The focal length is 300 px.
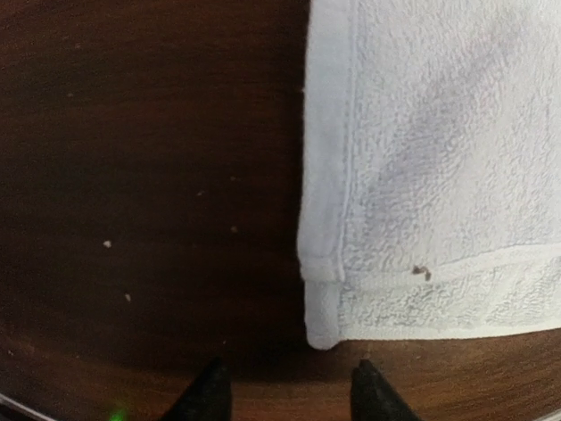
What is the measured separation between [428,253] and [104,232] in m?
0.118

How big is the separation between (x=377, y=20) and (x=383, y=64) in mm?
16

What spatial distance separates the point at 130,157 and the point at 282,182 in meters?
0.054

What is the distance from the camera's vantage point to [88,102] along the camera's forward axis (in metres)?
0.091

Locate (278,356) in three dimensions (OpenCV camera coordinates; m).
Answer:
(-0.001, 0.056, 0.107)

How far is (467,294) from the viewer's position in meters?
0.099

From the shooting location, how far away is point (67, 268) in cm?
10.3

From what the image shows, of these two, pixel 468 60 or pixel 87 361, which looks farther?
pixel 87 361

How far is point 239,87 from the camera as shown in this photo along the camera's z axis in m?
0.091

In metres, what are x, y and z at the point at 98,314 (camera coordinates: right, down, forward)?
(-0.077, 0.043, 0.106)

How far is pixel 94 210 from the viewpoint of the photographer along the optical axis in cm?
9.8

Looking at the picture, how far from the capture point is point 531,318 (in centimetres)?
10.2

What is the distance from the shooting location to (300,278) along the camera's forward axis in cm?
10.1

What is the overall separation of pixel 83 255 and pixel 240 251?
65mm

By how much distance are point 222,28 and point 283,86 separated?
3.0 cm

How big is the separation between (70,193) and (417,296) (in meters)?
0.138

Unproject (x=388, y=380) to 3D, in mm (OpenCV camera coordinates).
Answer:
(46, 73, 109)

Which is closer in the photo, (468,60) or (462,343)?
(468,60)

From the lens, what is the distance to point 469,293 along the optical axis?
0.098 metres

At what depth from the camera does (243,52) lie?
8.9 cm
